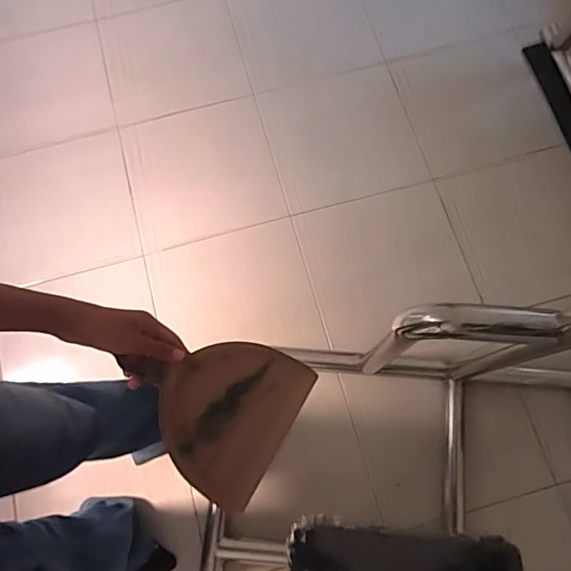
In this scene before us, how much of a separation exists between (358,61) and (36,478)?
128.0cm

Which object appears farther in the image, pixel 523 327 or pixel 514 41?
pixel 514 41

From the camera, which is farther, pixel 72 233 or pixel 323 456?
pixel 72 233

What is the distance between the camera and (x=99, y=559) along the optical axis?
867mm

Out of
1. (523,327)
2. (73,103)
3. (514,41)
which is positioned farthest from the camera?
(73,103)

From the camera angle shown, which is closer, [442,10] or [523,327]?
[523,327]

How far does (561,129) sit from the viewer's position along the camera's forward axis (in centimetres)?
142.5

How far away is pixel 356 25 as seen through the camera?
1.62 metres

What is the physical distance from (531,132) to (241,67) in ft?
3.01

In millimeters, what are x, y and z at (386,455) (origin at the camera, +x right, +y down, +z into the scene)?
(233, 393, 1144)

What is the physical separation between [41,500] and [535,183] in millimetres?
1371

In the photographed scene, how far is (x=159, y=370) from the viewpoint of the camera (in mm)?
526

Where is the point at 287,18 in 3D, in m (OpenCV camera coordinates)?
(0.007, -0.843, 1.565)

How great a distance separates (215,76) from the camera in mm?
1611

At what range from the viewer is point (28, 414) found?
2.089 feet

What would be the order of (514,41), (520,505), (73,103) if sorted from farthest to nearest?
(73,103)
(514,41)
(520,505)

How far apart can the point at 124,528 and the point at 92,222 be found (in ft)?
2.82

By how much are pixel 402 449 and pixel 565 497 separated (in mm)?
366

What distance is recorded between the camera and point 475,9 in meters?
1.50

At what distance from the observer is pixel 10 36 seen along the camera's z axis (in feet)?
4.96

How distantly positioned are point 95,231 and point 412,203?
3.007 feet

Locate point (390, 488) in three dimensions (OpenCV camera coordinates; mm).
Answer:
(236, 455, 1113)

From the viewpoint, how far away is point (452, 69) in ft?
4.71
